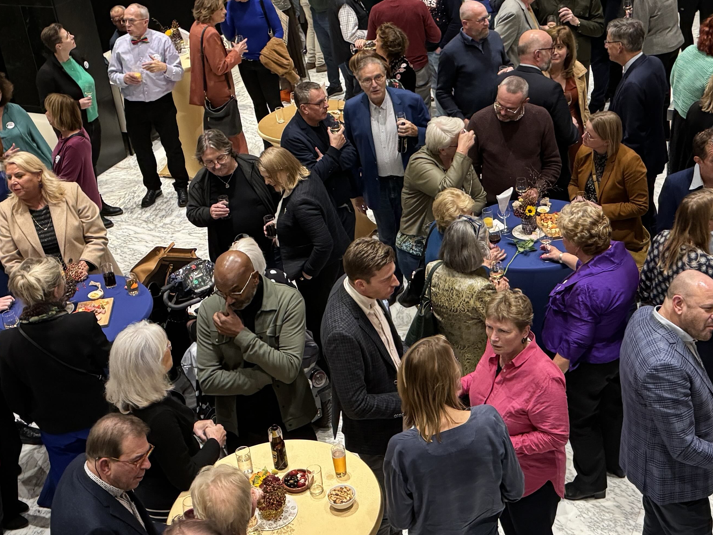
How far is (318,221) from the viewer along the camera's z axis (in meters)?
5.19

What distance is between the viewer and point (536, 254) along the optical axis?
5.33 meters

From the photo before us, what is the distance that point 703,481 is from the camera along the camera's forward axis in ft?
12.0

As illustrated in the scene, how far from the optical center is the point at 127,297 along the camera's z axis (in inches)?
215

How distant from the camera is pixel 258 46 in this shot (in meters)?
8.70

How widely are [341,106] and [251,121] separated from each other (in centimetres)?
254

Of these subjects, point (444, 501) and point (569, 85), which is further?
point (569, 85)

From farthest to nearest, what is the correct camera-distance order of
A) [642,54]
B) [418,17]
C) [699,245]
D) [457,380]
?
[418,17] > [642,54] > [699,245] > [457,380]

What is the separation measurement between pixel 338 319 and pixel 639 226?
2272 mm

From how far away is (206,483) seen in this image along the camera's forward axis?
328cm

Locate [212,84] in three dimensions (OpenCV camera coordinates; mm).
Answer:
(-1120, -1435, 8024)

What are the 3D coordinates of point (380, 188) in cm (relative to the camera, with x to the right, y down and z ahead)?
(15, -50, 637)

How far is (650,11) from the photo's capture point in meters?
7.56

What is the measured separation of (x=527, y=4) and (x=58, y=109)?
3424 millimetres

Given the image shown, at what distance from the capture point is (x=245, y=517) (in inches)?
128

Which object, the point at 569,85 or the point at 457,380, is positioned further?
the point at 569,85

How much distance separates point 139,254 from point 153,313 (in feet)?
7.25

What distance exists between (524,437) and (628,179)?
2.11 meters

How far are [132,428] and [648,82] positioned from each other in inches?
161

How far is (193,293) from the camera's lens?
5087 millimetres

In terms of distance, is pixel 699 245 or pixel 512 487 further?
pixel 699 245

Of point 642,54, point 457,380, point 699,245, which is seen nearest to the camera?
point 457,380

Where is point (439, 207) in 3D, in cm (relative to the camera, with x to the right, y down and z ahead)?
(41, -30, 497)
